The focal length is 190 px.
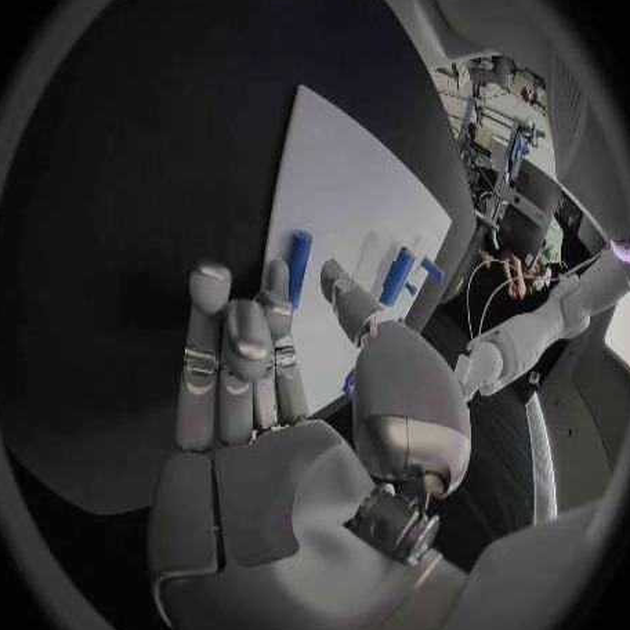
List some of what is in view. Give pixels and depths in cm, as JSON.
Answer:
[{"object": "blue bar", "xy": [297, 261], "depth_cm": 12.8}]

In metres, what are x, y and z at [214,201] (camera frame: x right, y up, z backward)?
(-0.059, 0.054, -0.092)

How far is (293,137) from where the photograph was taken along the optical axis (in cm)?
9.3

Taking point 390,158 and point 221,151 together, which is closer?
point 221,151

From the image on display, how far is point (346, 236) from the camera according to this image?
0.531 feet

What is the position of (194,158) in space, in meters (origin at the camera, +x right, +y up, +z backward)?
(-0.064, 0.067, -0.073)

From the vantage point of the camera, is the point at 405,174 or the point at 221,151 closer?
the point at 221,151

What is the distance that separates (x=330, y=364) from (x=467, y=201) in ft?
1.463

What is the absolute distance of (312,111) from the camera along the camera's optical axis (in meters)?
0.089

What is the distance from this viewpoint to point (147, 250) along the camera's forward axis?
80 mm

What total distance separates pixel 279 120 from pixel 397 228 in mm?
166

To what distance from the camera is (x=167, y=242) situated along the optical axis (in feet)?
0.284

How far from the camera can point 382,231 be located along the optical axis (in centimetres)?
18.7

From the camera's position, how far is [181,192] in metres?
0.078

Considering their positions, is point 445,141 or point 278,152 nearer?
point 278,152

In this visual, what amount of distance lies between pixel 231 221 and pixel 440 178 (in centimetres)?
27.9

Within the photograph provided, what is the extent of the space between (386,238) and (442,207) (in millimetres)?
171

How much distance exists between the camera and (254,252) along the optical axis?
0.126m
